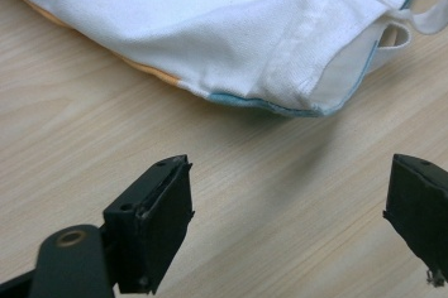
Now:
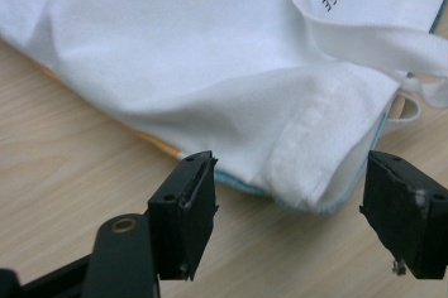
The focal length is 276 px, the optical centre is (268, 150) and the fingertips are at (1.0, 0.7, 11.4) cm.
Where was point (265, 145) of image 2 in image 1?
[261, 63]
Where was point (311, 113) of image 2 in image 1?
[304, 27]
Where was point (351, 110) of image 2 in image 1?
[340, 18]
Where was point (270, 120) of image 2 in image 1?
[265, 39]
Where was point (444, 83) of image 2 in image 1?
[435, 10]
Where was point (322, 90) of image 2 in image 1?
[313, 5]
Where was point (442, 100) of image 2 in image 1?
[432, 25]
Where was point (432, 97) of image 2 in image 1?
[422, 25]
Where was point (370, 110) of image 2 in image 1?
[359, 20]
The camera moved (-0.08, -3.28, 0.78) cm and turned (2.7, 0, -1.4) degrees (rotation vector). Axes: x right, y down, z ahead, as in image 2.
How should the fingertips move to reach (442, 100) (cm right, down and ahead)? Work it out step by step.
Match in image 1: (432, 25)
Lens distortion: small
Corrected for the turn = (432, 25) rotated by (-2.7, 0, 1.4) degrees = (432, 44)
Disparity in y = 44 − 100 = -56 px
Pixels from centre = 44 − 150 = -106 px
Depth = (focal length × move down − pixels from centre × move ahead) / disparity = (276 × (-3.28) − (-106) × 0.78) / (-56) = (-905.28 − (-82.68)) / (-56) = -822.6 / (-56) = 14.7 cm
Right of the camera = (x − centre x) × depth / focal length = (442 − 268) × 14.7 / 276 = 9.3 cm
Down from the camera = (y − centre y) × depth / focal length = (100 − 150) × 14.7 / 276 = -2.7 cm
Offset = (right, down, depth) − fingertips = (9.3, -2.7, 14.7) − (1.0, 0.7, 11.4) = (8.3, -3.4, 3.3) cm
Between the fingers? no
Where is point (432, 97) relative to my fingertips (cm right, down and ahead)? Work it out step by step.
Match in image 1: (422, 25)
Lens distortion: small
Corrected for the turn = (422, 25) rotated by (-2.7, 0, 1.4) degrees = (422, 44)
Disparity in y = 44 − 97 = -53 px
Pixels from centre = 44 − 150 = -106 px
Depth = (focal length × move down − pixels from centre × move ahead) / disparity = (276 × (-3.28) − (-106) × 0.78) / (-53) = (-905.28 − (-82.68)) / (-53) = -822.6 / (-53) = 15.5 cm
Right of the camera = (x − centre x) × depth / focal length = (432 − 268) × 15.5 / 276 = 9.2 cm
Down from the camera = (y − centre y) × depth / focal length = (97 − 150) × 15.5 / 276 = -3.0 cm
Offset = (right, down, depth) − fingertips = (9.2, -3.0, 15.5) − (1.0, 0.7, 11.4) = (8.2, -3.7, 4.1) cm
Between the fingers? no
